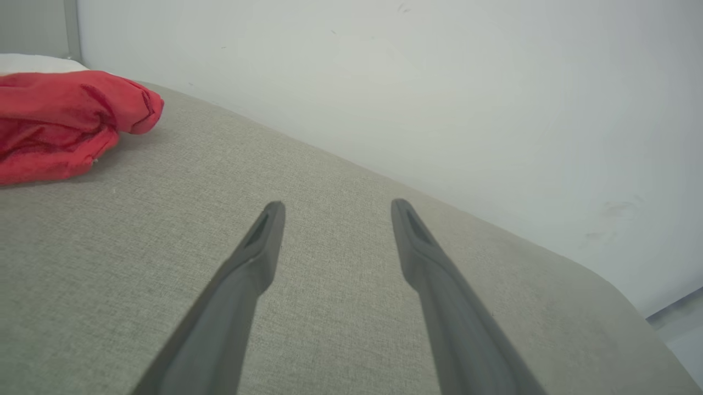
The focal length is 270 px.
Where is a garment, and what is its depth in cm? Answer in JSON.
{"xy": [61, 121], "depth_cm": 20.4}
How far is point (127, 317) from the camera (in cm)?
16.9
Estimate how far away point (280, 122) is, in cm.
63.6
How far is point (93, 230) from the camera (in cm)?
20.0
